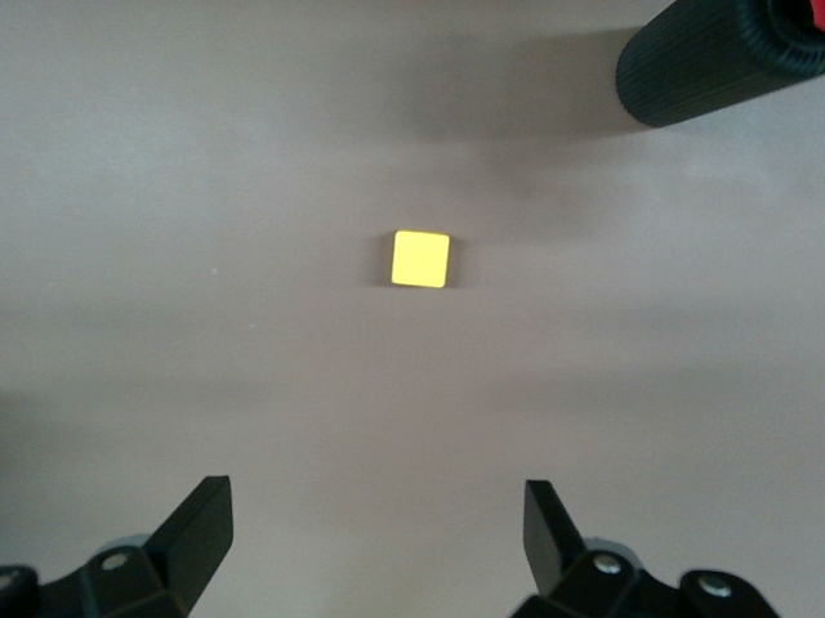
alignment move for the block near (422, 258) (cm)? Positive means right and down. Answer: (2.0, -7.3)
Please estimate how far the block near (422, 258) lies ahead of the gripper tips along its pointing axis. [cm] Answer: 31.6
